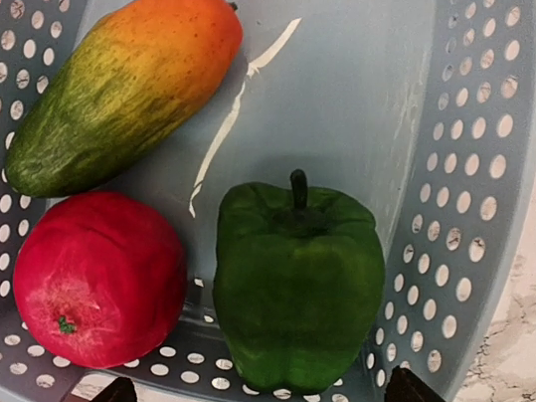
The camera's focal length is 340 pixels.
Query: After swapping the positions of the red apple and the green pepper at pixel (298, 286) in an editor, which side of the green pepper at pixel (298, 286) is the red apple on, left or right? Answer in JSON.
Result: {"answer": "right"}
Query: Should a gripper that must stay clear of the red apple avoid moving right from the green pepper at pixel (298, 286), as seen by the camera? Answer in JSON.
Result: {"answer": "no"}
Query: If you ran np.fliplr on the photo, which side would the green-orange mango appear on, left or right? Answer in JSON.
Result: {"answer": "right"}
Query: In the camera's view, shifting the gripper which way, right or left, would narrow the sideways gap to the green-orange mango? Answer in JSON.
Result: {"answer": "left"}
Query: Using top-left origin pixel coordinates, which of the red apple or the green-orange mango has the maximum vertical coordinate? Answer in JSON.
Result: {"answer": "the red apple"}
